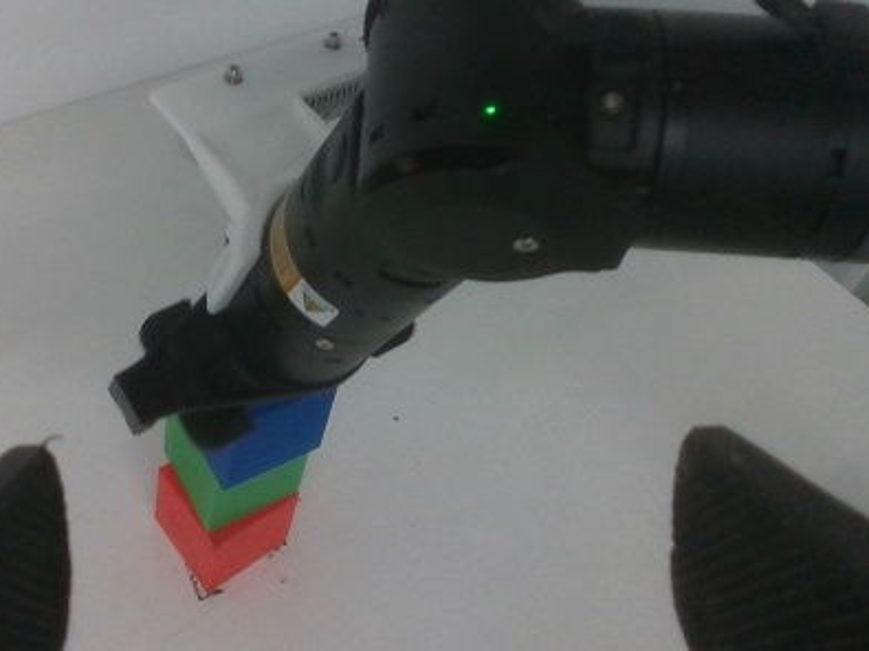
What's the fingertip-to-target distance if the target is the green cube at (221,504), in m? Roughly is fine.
0.33 meters
